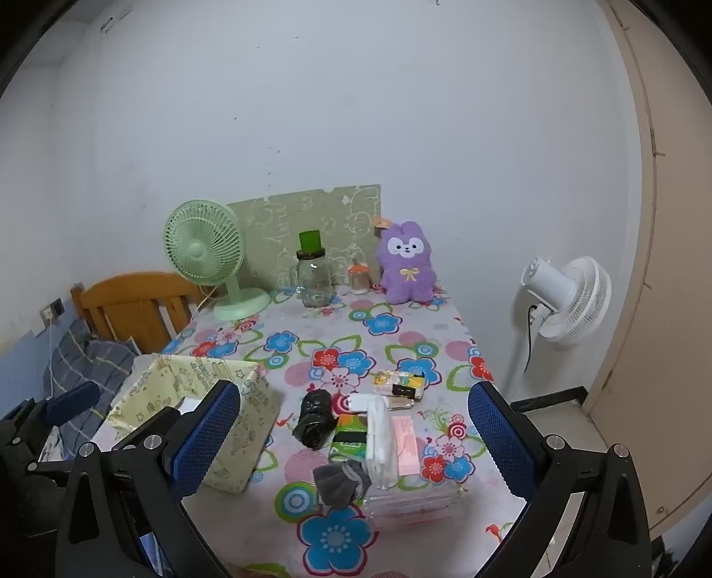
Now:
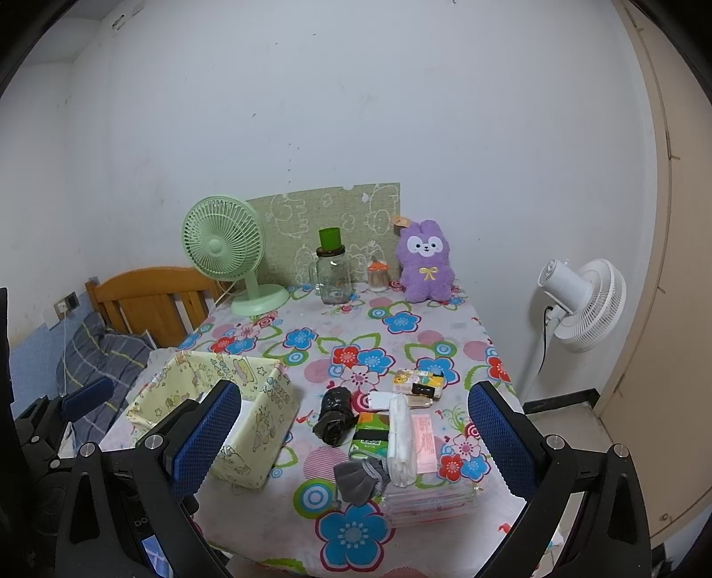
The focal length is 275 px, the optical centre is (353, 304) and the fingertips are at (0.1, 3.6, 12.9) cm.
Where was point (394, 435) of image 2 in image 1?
[372, 437]
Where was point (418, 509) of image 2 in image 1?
[401, 512]
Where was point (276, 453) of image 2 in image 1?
[257, 456]
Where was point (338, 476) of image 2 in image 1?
[318, 480]
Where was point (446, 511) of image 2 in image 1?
[430, 514]
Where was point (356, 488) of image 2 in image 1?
[336, 491]
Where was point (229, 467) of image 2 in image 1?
[210, 471]
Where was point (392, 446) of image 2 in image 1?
[371, 448]
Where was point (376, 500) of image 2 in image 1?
[357, 503]
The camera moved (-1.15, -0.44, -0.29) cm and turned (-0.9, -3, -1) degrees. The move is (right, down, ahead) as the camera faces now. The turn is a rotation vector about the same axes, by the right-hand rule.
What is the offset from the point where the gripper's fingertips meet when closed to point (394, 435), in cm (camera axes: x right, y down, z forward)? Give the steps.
Same point in image 1: (372, 437)
Lens distortion: too large to triangulate
Depth ≈ 25.4 cm
Right of the camera ≈ 4.1 cm
Down from the camera ≈ 13.3 cm
From the fingertips = (right, down, depth) − fingertips = (4.1, 13.3, 25.4) − (0.1, 3.6, 12.9) = (4.0, 9.7, 12.5) cm
Between the fingers? no
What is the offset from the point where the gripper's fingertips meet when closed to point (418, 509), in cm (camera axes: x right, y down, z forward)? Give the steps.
Same point in image 1: (401, 512)
Lens distortion: too large to triangulate
Depth ≈ 22.0 cm
Right of the camera ≈ 6.7 cm
Down from the camera ≈ 21.2 cm
From the fingertips = (right, down, depth) − fingertips = (6.7, 21.2, 22.0) − (0.1, 3.6, 12.9) = (6.6, 17.6, 9.1) cm
Between the fingers? no
